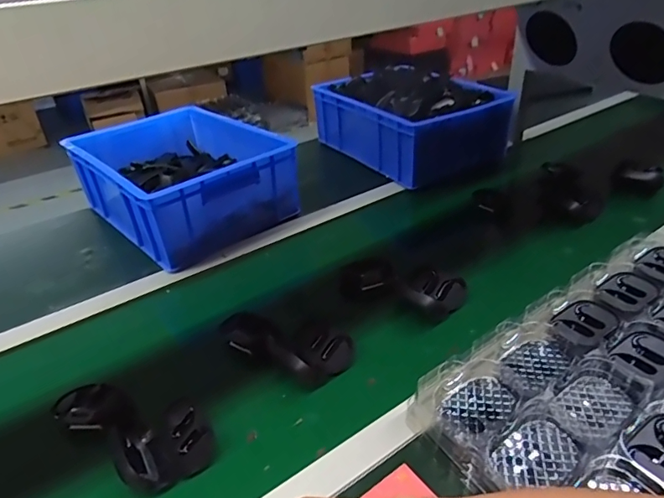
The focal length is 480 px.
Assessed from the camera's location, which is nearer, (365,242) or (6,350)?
(6,350)

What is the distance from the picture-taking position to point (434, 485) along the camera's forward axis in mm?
490

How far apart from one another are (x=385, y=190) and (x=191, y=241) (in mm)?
438

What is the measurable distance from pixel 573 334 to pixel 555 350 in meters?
0.033

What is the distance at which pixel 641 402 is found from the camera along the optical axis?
0.494 m

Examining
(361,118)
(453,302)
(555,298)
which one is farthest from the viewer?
(361,118)

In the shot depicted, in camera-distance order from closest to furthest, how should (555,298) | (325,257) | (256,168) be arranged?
(555,298), (256,168), (325,257)

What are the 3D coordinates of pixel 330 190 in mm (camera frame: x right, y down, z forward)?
(-3, -157, 1293)

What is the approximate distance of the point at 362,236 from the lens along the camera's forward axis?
3.350 ft

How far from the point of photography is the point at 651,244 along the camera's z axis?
0.720 m

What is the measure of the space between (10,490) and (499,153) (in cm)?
96.8

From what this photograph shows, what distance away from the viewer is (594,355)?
1.780 feet

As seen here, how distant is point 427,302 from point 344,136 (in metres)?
0.606

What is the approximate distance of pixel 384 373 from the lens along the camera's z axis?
0.709 metres

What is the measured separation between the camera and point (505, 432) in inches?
18.60

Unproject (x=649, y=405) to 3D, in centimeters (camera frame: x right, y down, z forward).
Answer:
(32.3, 15.9, 48.9)

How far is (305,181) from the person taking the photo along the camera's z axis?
1357mm

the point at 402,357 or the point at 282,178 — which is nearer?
the point at 402,357

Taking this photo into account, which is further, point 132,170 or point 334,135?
point 334,135

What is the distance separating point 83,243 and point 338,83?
2.211 ft

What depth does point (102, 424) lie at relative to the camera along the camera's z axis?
54.1 cm

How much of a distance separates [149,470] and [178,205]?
39.4 centimetres

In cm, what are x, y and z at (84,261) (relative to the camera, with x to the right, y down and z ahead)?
(-43.3, 2.1, 84.0)
